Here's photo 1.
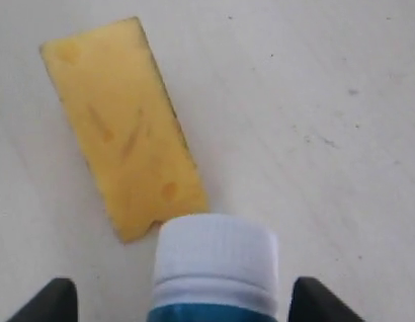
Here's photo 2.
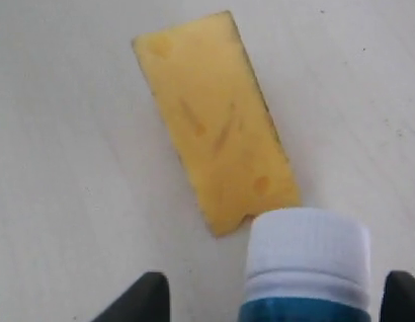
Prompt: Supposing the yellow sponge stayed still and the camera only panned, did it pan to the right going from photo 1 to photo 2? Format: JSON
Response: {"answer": "no"}

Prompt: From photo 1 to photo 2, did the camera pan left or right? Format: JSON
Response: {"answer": "left"}

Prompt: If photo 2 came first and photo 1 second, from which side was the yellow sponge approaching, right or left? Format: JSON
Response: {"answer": "right"}

